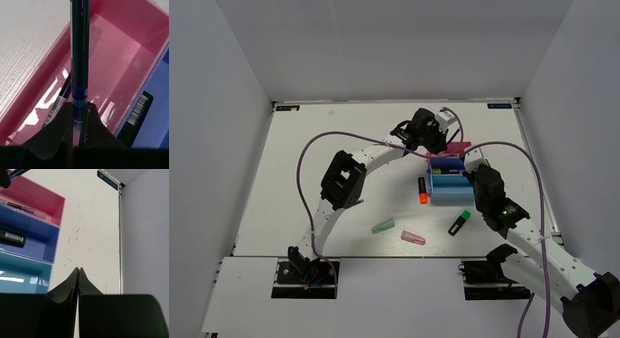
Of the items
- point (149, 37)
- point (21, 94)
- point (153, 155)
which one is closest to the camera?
point (153, 155)

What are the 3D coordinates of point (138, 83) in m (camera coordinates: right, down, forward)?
(0.044, -0.001, 0.183)

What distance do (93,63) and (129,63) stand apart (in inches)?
1.56

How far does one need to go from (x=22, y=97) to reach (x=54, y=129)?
82 millimetres

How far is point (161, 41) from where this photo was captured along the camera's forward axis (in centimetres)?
19.3

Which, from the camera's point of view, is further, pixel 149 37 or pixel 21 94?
pixel 149 37

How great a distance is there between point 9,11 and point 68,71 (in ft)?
0.29

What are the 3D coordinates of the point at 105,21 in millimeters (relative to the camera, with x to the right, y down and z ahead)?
(24, -69, 246)

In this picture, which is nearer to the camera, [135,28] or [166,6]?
[135,28]

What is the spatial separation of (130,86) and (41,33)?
10.8cm

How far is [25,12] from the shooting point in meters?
0.24

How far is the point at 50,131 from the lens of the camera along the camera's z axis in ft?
0.31

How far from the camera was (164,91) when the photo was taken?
0.816 ft

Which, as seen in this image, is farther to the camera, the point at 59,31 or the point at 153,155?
the point at 59,31

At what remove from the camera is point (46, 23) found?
23.9cm

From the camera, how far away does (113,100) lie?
0.23 meters

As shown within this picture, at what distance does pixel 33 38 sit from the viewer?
235mm

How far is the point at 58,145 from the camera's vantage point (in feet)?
0.26

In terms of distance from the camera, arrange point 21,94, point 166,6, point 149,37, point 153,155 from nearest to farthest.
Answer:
point 153,155, point 21,94, point 149,37, point 166,6

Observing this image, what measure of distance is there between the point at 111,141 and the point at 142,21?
6.16 inches

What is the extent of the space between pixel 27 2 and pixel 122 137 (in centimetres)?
17.0

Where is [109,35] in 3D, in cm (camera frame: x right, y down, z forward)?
(2.8, -5.4, 24.5)

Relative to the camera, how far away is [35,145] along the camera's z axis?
0.08 m
